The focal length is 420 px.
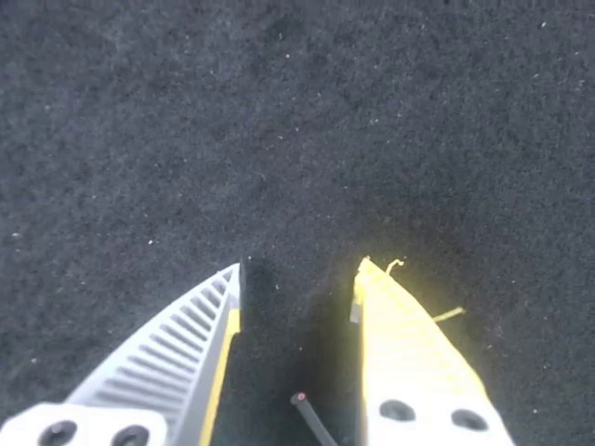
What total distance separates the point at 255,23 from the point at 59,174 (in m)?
0.075

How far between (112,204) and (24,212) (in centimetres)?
2.4

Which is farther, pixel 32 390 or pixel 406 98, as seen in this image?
pixel 406 98

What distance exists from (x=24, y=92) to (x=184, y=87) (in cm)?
4.5

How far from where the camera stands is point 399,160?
147mm

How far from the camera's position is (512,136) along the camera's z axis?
157mm

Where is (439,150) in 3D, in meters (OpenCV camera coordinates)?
(0.054, -0.024, 0.150)

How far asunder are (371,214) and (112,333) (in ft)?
0.296

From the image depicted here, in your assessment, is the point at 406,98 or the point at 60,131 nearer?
the point at 60,131

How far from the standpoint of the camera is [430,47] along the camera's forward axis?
149 millimetres

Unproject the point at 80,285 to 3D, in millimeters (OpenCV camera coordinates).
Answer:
(-61, 20, 125)

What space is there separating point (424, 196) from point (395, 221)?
0.014 metres

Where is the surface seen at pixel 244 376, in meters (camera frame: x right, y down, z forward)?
(-0.013, 0.049, 0.131)

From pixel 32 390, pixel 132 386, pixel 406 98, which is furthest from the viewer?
pixel 406 98

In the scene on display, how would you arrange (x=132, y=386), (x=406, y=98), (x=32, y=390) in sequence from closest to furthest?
(x=132, y=386) < (x=32, y=390) < (x=406, y=98)

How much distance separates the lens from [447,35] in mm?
150

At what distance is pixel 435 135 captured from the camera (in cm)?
15.0

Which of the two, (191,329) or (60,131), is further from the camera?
(60,131)

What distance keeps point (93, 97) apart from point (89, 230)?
4.0 centimetres

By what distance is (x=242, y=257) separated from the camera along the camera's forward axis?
0.135 m

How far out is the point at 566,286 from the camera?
0.164m

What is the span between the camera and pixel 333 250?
5.58 inches

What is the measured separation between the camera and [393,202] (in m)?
0.147
